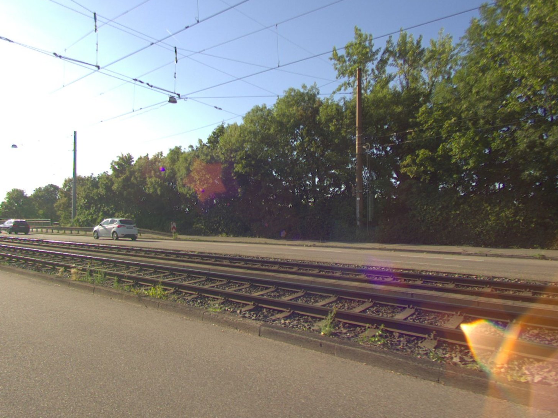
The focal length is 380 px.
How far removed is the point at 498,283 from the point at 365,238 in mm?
17502

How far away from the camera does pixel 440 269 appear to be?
11886 millimetres

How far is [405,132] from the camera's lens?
2728cm

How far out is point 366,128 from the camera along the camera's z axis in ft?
98.2

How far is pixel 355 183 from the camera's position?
28856mm

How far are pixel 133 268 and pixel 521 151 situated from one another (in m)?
20.0

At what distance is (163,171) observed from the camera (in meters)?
38.3

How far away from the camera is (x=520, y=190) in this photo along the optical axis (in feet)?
71.7

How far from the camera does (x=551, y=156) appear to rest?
2015 centimetres

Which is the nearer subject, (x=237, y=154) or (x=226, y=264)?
(x=226, y=264)

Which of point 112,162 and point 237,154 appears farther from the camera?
point 112,162

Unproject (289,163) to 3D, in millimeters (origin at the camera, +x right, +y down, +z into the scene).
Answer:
(752, -3459, 30121)

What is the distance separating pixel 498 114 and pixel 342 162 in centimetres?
983

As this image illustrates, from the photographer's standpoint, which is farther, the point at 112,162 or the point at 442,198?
the point at 112,162

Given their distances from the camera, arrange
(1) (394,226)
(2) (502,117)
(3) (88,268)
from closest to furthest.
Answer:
(3) (88,268)
(2) (502,117)
(1) (394,226)

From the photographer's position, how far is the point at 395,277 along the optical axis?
373 inches

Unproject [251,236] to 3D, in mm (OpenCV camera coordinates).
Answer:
(-2302, 2179, 30571)

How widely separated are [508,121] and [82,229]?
1422 inches

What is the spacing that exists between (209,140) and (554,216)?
28.3m

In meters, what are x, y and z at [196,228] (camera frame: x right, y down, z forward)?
(-7.48, 1.69, 33.89)

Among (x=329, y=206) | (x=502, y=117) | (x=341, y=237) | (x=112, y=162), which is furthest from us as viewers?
(x=112, y=162)

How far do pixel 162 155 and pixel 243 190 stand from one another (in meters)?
22.3

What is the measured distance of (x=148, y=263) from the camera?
11120mm
